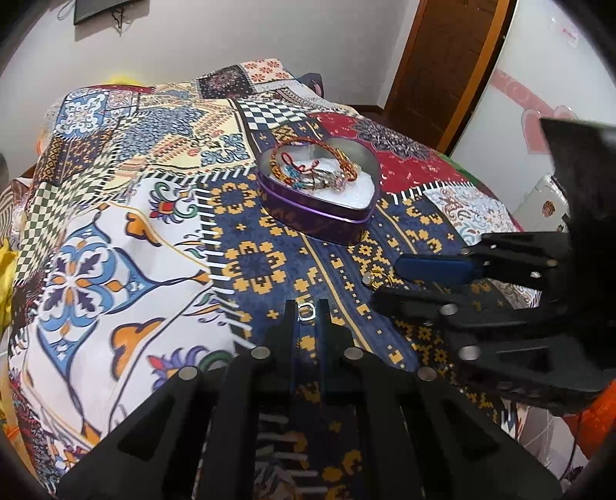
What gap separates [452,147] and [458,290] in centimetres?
116.6

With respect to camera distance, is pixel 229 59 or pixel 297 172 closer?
pixel 297 172

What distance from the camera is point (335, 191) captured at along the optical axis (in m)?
0.169

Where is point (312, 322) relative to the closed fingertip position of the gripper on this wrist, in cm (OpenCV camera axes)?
(0.2, 0.8, 0.2)

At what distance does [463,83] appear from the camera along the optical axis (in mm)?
1064

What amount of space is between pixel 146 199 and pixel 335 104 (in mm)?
480

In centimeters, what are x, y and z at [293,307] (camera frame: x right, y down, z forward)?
(-0.8, 2.8, 11.1)

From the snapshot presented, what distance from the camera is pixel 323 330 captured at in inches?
3.70

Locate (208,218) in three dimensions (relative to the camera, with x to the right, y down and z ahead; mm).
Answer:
(-78, -23, 170)

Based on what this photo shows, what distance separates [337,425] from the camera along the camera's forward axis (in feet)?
0.275

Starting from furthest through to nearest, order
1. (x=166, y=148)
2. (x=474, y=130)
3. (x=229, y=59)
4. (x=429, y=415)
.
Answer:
1. (x=229, y=59)
2. (x=474, y=130)
3. (x=166, y=148)
4. (x=429, y=415)

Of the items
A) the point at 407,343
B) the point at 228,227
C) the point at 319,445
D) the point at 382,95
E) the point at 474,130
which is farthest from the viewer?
the point at 382,95

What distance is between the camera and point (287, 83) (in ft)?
1.795

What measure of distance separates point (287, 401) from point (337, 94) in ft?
6.594

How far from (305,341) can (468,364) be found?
8.4 centimetres

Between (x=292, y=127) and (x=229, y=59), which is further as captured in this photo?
(x=229, y=59)

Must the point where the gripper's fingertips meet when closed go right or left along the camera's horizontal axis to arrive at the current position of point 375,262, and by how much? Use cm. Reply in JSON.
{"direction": "right", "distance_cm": 4.6}

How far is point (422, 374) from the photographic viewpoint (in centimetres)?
6.5

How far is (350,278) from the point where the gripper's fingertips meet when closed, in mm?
38

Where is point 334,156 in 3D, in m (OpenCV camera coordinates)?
(0.022, -0.079, 0.193)

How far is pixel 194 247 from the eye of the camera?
0.151m

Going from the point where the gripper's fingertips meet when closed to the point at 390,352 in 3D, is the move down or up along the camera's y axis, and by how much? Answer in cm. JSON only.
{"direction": "down", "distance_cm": 2.4}

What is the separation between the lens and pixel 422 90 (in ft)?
4.587

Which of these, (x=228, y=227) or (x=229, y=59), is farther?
(x=229, y=59)

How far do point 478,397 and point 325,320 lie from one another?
0.360 ft

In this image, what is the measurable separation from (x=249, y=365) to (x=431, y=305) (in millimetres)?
90

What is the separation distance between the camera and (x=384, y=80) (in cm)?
166.6
